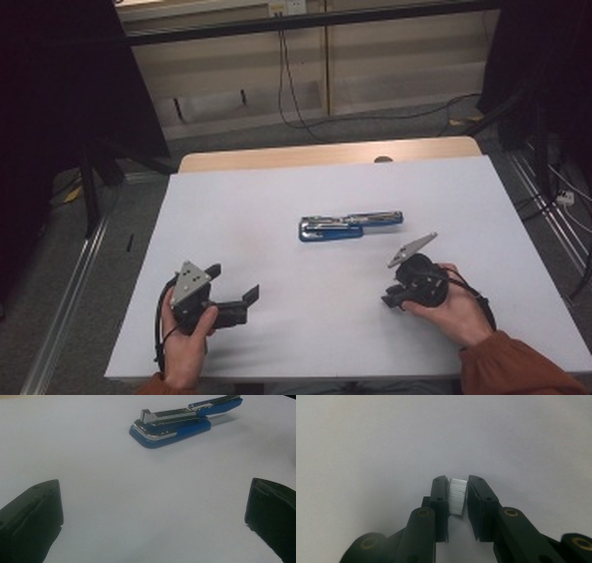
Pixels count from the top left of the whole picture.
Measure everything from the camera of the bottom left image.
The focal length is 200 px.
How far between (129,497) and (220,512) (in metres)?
0.092

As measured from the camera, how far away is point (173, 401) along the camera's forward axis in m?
0.407

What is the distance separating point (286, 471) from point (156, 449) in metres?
0.173

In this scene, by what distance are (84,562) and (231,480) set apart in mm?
185

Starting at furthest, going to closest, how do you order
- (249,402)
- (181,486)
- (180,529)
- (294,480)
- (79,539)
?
(249,402)
(294,480)
(181,486)
(180,529)
(79,539)

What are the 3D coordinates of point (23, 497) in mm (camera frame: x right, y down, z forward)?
(-46, 7, 71)

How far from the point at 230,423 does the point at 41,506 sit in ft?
1.190

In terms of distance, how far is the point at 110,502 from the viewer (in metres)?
0.192

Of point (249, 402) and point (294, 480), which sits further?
point (249, 402)

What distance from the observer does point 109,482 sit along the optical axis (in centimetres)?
21.2

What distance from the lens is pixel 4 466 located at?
8.08 inches

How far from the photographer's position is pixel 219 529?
0.190 meters

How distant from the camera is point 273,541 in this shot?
79mm

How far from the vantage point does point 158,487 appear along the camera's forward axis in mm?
217

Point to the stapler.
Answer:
[178,425]

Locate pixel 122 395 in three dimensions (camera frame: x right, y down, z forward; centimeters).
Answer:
(-5.2, -16.8, 39.5)

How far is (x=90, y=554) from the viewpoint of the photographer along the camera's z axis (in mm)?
152

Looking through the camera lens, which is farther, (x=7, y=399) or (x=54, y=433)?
(x=7, y=399)
